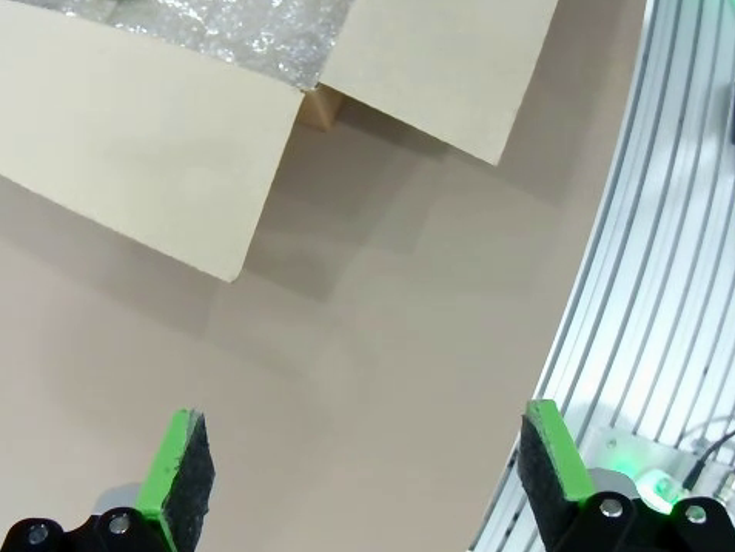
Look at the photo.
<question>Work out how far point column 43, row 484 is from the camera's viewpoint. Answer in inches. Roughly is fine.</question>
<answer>approximately 17 inches</answer>
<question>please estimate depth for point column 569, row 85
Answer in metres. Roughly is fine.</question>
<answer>approximately 0.41 metres</answer>
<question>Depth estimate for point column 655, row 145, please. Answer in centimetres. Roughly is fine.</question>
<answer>approximately 55 centimetres</answer>
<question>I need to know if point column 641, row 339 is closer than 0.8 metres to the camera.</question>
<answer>yes</answer>
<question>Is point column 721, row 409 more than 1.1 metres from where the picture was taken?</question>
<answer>no</answer>
